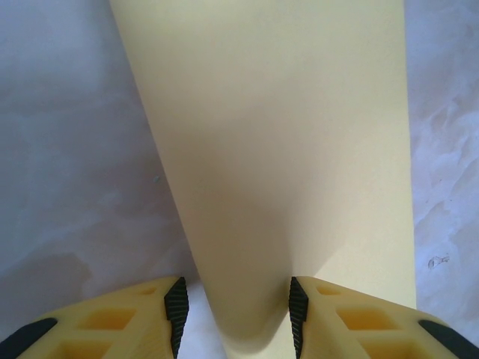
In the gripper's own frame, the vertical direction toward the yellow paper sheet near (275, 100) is up.
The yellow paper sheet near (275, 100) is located 6 centimeters from the end effector's fingertips.
